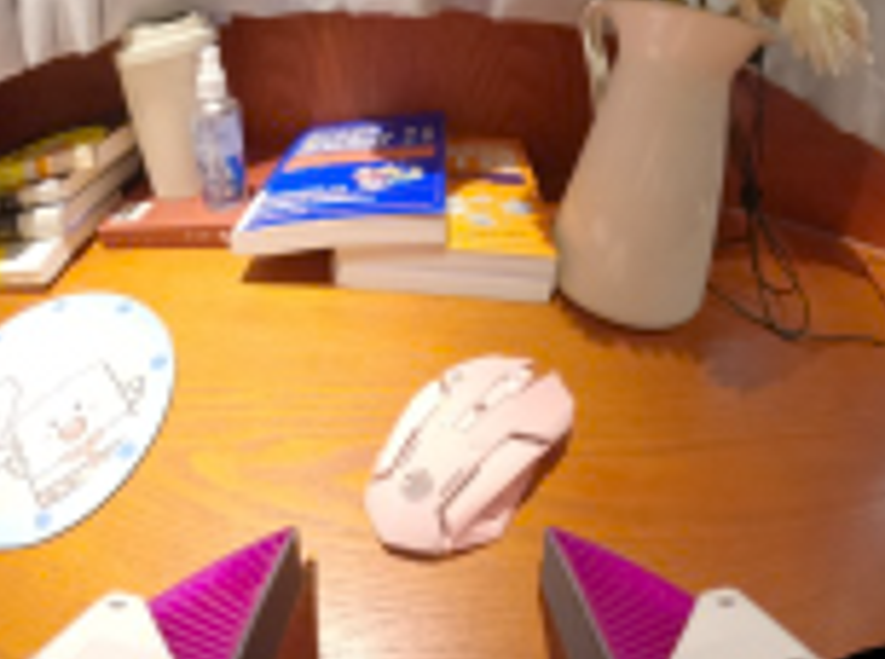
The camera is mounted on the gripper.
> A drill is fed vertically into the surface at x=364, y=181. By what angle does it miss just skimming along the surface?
84°
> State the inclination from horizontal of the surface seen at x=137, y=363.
1°
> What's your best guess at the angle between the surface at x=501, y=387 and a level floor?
12°
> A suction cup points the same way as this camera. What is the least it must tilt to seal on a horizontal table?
49°
